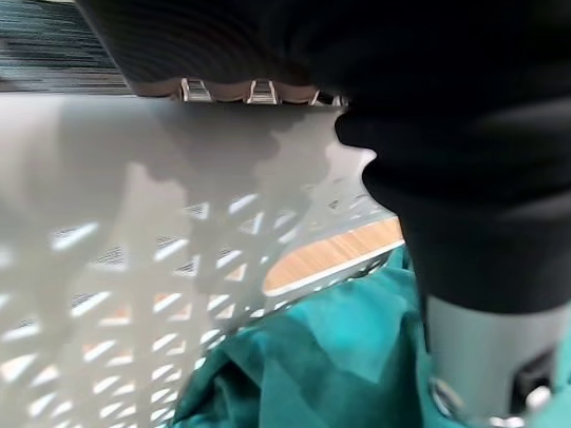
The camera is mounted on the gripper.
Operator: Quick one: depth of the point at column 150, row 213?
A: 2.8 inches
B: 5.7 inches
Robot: A
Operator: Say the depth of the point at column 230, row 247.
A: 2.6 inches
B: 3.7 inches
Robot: B
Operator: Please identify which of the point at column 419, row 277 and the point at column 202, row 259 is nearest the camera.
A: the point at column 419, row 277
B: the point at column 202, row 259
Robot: A
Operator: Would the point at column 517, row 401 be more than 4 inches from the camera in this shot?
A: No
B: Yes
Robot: A
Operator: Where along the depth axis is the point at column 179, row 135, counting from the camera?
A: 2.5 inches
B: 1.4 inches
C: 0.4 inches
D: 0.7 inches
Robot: A
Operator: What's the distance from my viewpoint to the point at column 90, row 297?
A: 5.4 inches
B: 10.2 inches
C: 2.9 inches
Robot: C
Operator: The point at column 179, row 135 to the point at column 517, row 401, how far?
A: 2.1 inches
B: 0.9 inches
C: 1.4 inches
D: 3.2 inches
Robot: D
